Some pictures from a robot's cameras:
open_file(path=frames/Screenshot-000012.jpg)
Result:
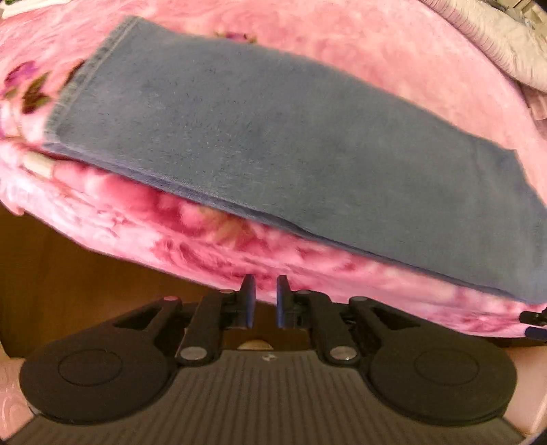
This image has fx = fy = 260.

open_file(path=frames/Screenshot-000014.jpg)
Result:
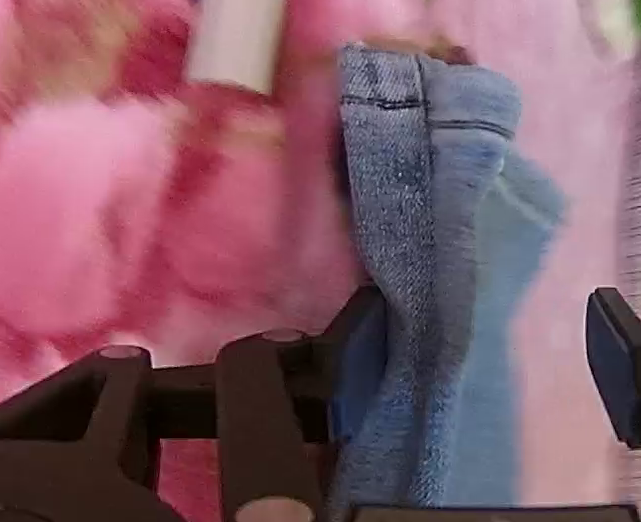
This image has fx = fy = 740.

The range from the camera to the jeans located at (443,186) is 0.150 m.
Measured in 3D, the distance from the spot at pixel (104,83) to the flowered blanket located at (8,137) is 0.032 m.
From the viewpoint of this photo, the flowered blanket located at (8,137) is 0.177 m away.
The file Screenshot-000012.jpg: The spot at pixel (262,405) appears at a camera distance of 0.045 m.
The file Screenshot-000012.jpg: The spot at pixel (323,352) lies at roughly 0.064 m from the camera.
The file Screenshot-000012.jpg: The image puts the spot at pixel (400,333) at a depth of 0.068 m.
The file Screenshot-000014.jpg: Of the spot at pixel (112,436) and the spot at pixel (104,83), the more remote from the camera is the spot at pixel (104,83).
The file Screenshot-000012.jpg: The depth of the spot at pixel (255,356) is 0.063 m.
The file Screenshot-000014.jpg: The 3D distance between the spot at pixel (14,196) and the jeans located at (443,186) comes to 0.104 m.
